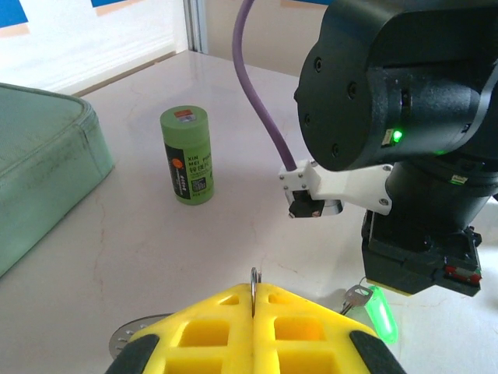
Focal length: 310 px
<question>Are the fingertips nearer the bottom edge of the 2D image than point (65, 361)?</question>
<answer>no</answer>
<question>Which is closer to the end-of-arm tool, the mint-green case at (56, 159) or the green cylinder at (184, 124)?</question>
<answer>green cylinder</answer>
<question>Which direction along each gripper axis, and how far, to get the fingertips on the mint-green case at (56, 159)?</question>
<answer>left: 20.7 cm, then down: 4.1 cm, then forward: 23.1 cm</answer>
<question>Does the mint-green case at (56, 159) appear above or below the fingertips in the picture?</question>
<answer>above</answer>
